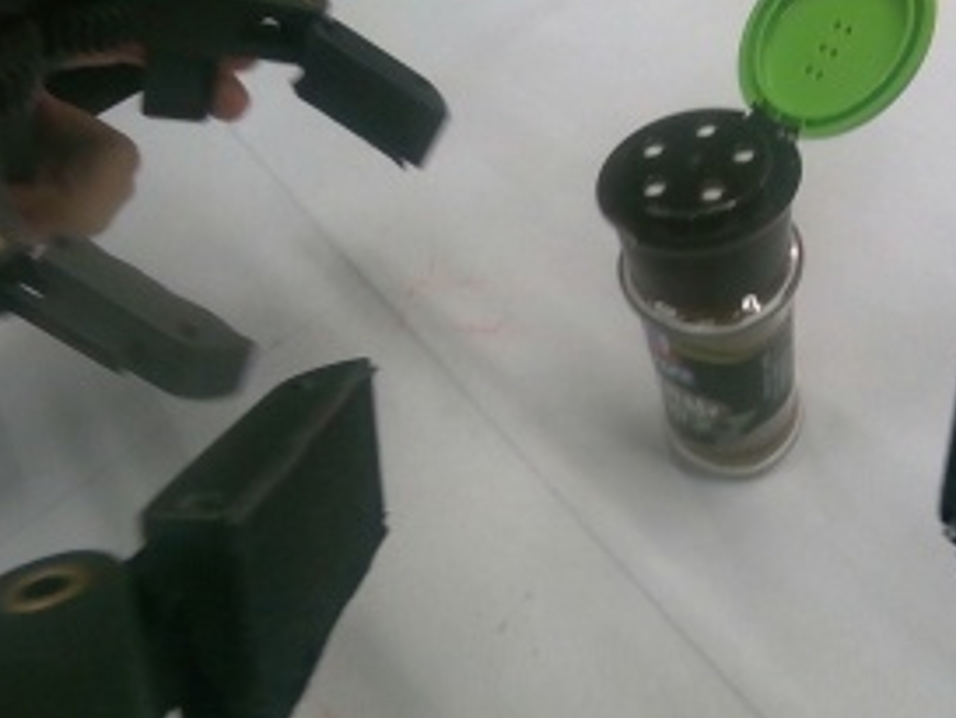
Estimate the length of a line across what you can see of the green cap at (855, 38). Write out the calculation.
Physical size: about 3.8 cm
Edges: (744, 38), (929, 38)
Apparent size = 929 - 744 = 185 px
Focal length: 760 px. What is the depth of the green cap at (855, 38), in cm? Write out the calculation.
Distance = focal length * physical size / apparent size = 760 * 3.8 / 185 = 15.6 cm
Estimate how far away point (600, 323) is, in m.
0.27
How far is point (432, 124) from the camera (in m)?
0.22
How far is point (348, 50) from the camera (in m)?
0.20
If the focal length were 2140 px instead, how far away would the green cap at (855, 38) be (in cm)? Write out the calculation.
Distance = focal length * physical size / apparent size = 2140 * 3.8 / 185 = 44.0 cm
